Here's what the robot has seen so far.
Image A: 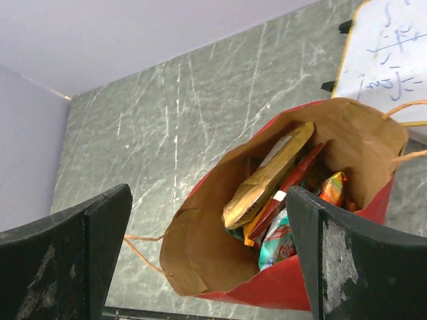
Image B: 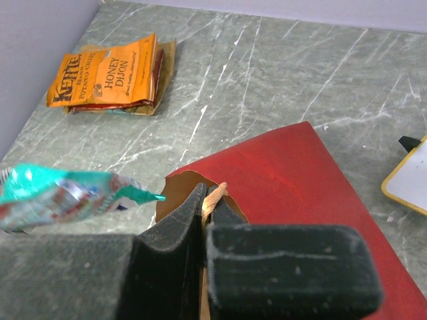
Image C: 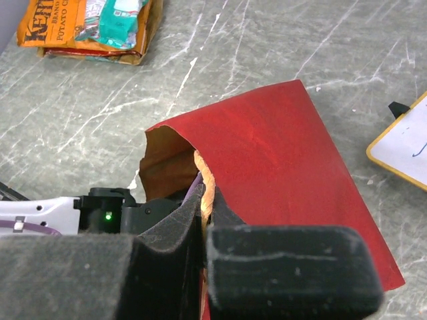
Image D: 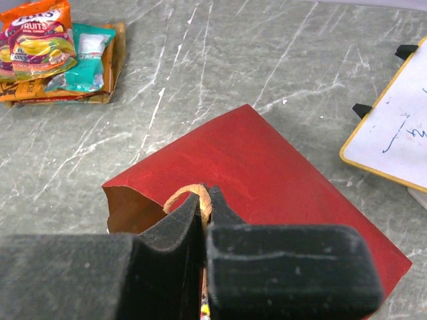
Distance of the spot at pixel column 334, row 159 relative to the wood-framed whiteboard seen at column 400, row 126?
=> Approximately 0.111 m
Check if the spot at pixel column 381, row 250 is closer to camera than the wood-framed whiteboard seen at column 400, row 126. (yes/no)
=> Yes
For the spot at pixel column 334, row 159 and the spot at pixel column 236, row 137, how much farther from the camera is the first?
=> Approximately 0.108 m
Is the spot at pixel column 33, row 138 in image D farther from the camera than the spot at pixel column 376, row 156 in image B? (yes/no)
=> Yes
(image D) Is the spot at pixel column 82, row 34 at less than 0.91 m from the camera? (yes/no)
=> Yes
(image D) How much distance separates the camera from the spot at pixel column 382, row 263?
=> Approximately 0.308 m
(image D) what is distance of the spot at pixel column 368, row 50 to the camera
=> Approximately 0.517 m
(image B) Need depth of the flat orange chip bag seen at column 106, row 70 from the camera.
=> Approximately 0.625 m
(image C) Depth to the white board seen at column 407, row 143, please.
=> Approximately 0.406 m
